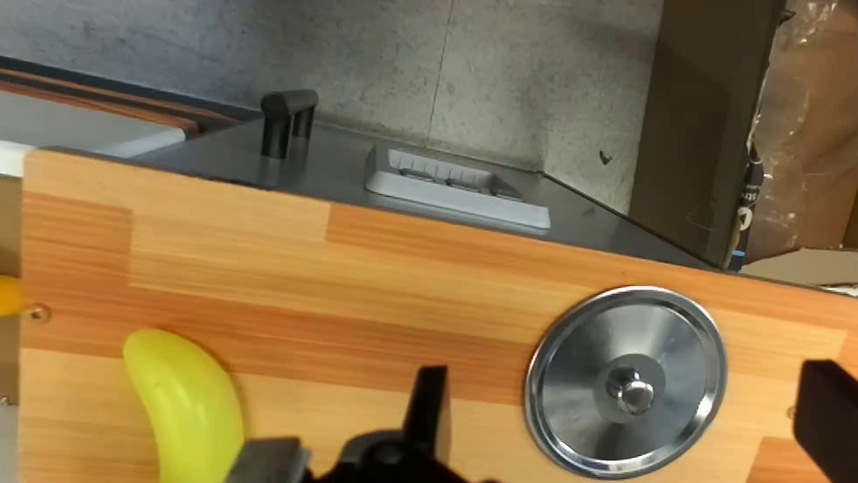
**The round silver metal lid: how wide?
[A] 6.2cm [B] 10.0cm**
[B]

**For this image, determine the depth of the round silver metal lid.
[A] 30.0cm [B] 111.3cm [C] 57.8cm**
[A]

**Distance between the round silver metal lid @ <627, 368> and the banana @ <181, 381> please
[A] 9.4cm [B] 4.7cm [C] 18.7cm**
[C]

